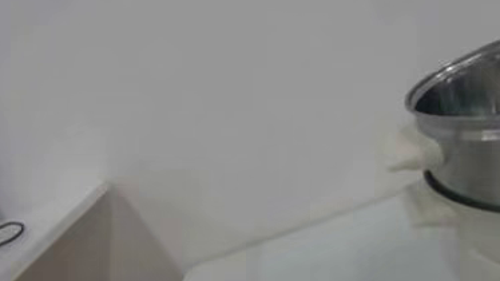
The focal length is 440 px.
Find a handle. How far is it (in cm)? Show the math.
Pixel: (415, 153)
Endpoints: (386, 154), (435, 141)
Size in the image = √((435 - 386)² + (154 - 141)²) = 51 px
Real size ≈ 4.3 cm
Distance = focal length · real size / size in the image = 440 · 4.3 / 51 = 37.1 cm
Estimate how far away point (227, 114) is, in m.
0.719
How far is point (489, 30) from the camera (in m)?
0.660
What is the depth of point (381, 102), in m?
0.703
